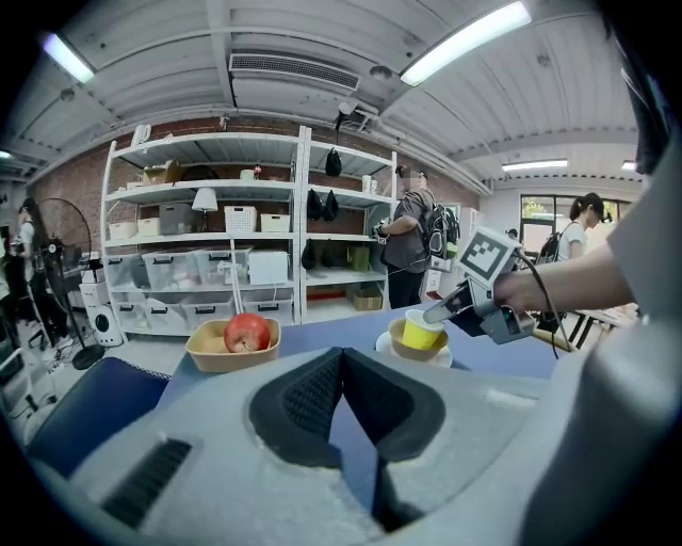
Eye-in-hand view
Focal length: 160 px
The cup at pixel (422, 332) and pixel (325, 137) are 2.49 m apart.
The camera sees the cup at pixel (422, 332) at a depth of 0.24 m.
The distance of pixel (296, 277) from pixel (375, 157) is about 1.45 m.
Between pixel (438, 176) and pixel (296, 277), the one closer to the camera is pixel (296, 277).
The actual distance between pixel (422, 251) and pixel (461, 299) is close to 1.04 m.
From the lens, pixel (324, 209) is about 1.32 m away.
